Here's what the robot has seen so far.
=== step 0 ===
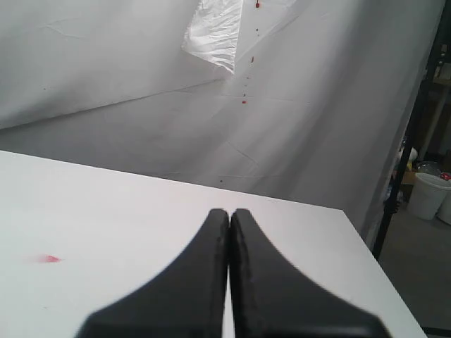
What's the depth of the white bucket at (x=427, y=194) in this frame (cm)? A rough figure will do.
about 185 centimetres
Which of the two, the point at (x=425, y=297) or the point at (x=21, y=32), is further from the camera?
the point at (x=425, y=297)
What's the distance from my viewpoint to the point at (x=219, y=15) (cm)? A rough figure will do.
about 82 centimetres
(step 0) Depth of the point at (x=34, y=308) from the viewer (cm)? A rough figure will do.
about 35 centimetres
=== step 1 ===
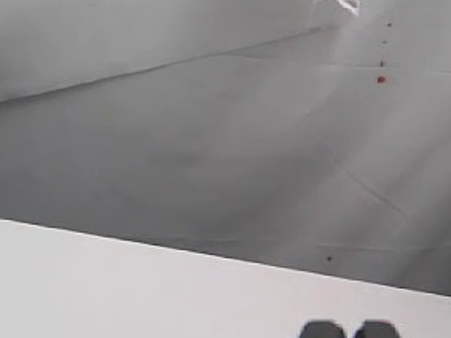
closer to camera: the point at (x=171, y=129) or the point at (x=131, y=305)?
the point at (x=131, y=305)
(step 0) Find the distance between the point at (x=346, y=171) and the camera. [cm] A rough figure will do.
about 102 centimetres
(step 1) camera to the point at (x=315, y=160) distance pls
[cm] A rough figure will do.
about 97 centimetres
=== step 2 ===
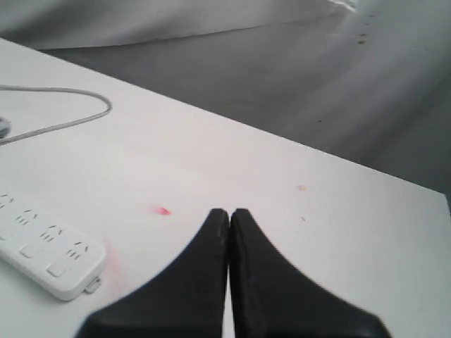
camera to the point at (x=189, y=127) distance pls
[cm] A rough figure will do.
about 69 centimetres
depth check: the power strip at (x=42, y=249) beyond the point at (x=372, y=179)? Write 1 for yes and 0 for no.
0
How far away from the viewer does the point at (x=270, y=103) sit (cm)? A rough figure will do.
about 100 centimetres
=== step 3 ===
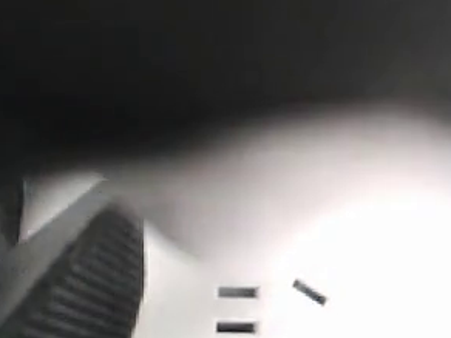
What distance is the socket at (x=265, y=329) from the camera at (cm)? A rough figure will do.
about 15 centimetres
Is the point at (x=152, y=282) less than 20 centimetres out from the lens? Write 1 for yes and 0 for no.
1
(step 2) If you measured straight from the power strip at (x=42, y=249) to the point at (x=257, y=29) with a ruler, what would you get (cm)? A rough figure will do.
about 70 centimetres
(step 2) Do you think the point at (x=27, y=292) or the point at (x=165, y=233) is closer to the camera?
the point at (x=27, y=292)
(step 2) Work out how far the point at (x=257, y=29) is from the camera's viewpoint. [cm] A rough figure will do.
about 89 centimetres
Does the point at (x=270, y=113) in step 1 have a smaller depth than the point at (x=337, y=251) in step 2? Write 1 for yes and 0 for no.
0
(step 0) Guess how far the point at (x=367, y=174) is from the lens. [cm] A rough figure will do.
about 103 centimetres
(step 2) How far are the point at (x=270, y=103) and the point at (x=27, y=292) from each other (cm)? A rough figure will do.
about 76 centimetres
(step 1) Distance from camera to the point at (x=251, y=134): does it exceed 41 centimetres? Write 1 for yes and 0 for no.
1
